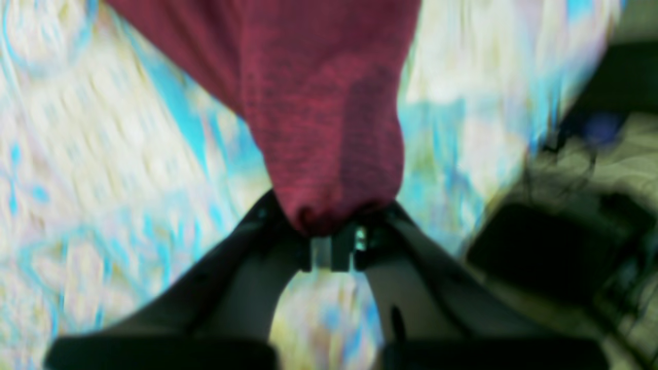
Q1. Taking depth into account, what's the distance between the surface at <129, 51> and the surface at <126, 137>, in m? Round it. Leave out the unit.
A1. 0.05

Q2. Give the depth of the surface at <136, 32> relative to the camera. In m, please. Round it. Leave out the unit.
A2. 0.15

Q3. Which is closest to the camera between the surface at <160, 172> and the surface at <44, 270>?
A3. surface at <160, 172>

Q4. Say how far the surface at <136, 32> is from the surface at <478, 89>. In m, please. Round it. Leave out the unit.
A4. 0.18

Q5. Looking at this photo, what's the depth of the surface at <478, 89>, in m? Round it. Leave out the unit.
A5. 0.14

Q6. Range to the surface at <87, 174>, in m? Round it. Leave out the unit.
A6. 0.17

